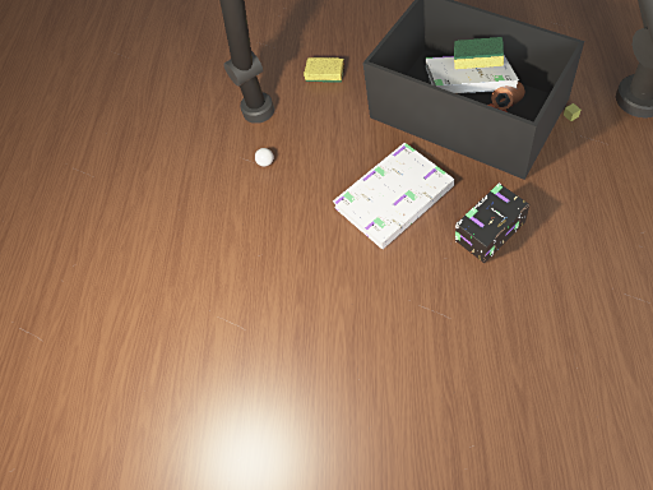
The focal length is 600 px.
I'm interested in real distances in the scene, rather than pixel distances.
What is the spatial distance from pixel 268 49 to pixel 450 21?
1.563 ft

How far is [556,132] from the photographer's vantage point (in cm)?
126.4

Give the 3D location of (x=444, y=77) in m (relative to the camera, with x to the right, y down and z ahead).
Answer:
(0.247, -0.352, 1.220)

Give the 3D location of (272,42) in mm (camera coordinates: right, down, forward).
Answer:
(-138, -520, 1533)

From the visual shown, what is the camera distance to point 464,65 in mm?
1227

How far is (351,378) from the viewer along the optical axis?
106.9 centimetres

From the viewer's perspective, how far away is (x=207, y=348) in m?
1.140

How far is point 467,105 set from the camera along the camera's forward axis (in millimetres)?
1133

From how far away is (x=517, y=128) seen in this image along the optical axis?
3.618 ft

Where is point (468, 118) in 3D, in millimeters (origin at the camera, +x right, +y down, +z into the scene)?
(283, -253, 1161)

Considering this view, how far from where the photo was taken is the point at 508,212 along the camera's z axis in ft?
3.636

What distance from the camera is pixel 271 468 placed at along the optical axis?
3.341 feet

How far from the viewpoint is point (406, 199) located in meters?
1.205
